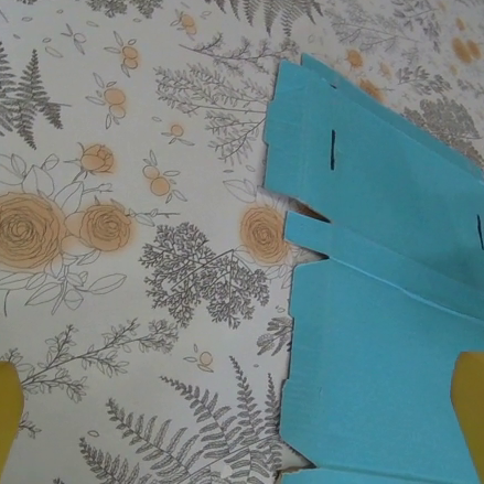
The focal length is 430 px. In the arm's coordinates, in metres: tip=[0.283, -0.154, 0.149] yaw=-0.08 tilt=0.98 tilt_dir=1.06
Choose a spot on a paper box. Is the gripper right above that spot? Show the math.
Paper box: at (387, 232)
Where the gripper would land: (82, 393)
Gap right in the image: about 0.233 m
Gap up in the image: about 0.124 m
Image right, in the arm's axes = (cos(yaw), sin(yaw)) = (cos(-0.08), sin(-0.08)) = (0.997, -0.080)
Image up, in the arm's axes = (-sin(yaw), cos(yaw)) = (0.080, 0.997)
Move = gap right * image right + gap up * image up = 0.233 * (0.997, -0.080) + 0.124 * (0.080, 0.997) = (0.242, 0.105) m
Target = tip + move = (0.283, -0.154) + (0.242, 0.105) = (0.525, -0.049) m
Distance to move = sqrt(0.242^2 + 0.105^2) = 0.264 m
Lined up (within 0.02 m)? 0.264 >= 0.02, so no
